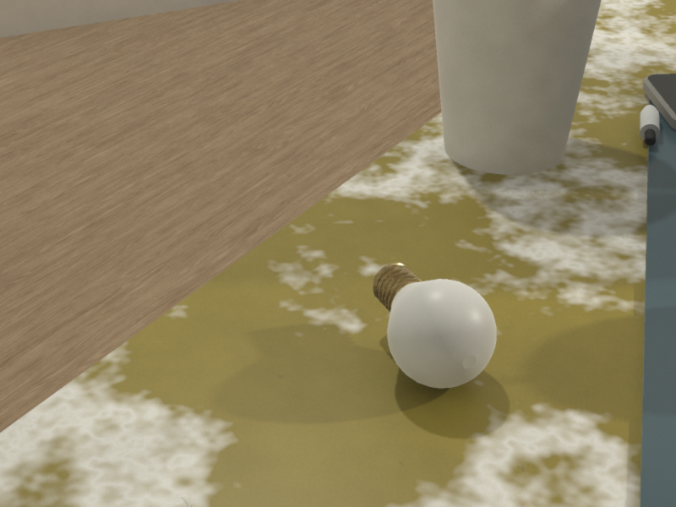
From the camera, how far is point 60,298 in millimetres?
2051

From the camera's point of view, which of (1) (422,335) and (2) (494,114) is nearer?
(1) (422,335)

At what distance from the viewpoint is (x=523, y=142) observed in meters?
0.534

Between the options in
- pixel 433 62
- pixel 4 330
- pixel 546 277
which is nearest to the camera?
pixel 546 277

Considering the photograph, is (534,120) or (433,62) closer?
(534,120)

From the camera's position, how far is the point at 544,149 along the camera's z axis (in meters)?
0.541

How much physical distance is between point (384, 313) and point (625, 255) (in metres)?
0.114

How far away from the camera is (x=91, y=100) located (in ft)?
9.496

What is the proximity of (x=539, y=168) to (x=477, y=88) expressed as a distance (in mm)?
54

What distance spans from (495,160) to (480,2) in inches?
3.22

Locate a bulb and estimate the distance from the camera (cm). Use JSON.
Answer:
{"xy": [435, 327], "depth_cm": 37.2}

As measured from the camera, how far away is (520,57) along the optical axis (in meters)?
0.507

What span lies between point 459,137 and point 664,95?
135 millimetres

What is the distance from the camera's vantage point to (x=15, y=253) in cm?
219.8

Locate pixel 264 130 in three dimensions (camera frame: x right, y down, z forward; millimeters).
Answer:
(-179, -301, 2720)

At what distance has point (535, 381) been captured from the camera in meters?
0.397

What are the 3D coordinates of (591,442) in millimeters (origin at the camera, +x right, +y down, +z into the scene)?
(84, 63, 368)

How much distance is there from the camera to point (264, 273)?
0.463 meters
